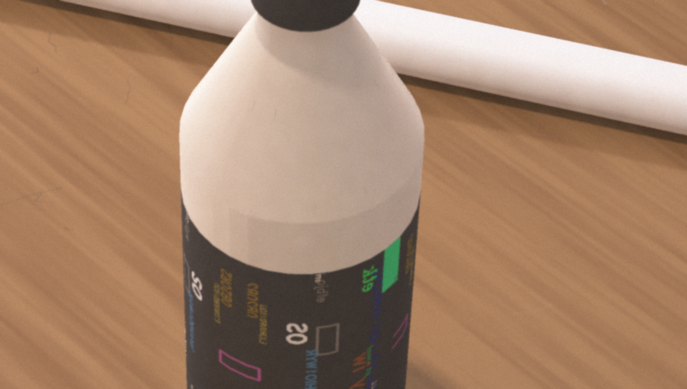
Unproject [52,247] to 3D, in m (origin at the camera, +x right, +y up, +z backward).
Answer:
(-0.103, -0.019, -0.869)

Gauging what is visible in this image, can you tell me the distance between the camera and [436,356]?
0.841m

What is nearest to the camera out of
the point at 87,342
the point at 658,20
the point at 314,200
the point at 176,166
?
the point at 314,200

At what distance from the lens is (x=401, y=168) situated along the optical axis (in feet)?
2.249

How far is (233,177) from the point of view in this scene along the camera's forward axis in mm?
677

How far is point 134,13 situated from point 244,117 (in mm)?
275

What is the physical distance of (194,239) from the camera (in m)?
0.709

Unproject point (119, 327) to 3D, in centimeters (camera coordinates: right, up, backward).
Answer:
(-7.7, -4.6, -84.6)

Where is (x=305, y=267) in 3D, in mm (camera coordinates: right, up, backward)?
(-11, -20, -690)

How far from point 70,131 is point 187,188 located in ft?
0.710

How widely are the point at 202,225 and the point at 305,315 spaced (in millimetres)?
40

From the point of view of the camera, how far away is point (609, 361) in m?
0.842

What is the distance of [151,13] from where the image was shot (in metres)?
0.933

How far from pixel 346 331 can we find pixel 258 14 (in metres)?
0.110

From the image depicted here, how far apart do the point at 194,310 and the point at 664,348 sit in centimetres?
19.2

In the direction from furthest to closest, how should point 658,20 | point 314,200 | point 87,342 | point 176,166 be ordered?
1. point 658,20
2. point 176,166
3. point 87,342
4. point 314,200

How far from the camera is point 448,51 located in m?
0.909

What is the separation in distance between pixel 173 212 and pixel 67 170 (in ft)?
0.144

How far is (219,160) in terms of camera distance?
0.679 m

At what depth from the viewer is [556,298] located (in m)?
0.860

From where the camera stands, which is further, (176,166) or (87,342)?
(176,166)

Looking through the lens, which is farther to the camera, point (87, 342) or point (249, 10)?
point (249, 10)
